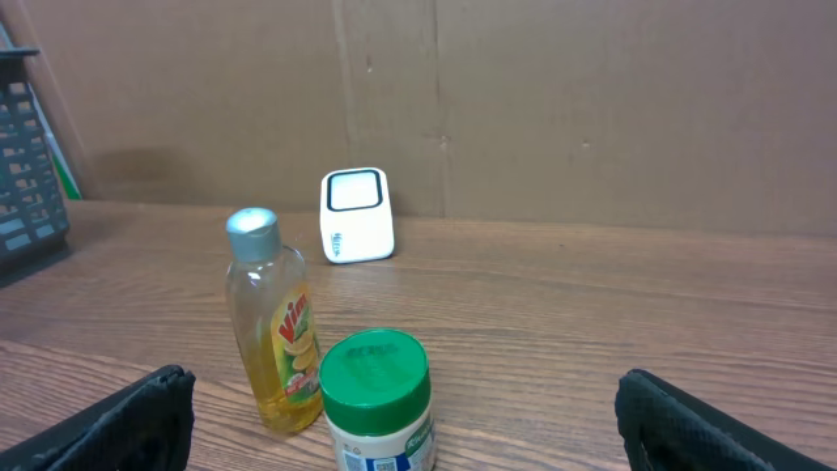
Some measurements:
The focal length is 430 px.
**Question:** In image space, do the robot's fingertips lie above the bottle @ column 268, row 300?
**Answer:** No.

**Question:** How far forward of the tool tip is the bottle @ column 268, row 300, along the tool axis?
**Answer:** 15.7 centimetres.

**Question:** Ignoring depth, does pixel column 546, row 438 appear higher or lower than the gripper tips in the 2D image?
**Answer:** Lower.

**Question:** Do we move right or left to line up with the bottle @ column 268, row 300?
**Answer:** Left.

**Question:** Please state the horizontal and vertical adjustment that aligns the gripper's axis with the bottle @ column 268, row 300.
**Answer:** Left 9.4 centimetres and down 8.1 centimetres.

